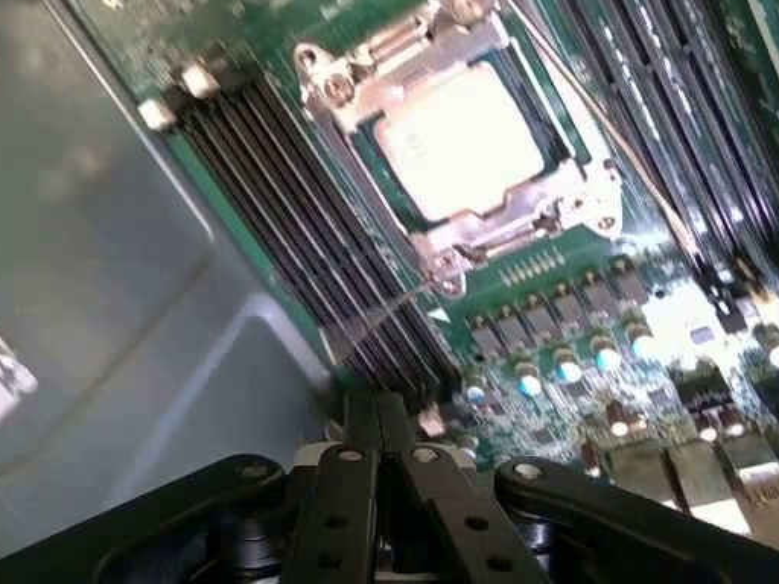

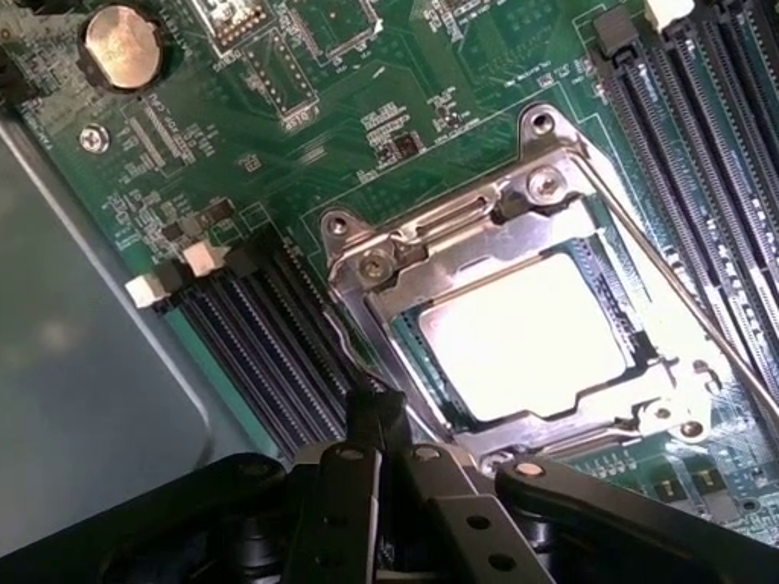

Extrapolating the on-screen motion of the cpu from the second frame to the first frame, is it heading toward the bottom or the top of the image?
the top
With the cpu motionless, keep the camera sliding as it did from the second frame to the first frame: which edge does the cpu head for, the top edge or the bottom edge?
the top edge
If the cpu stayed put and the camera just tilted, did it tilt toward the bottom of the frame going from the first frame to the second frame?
no
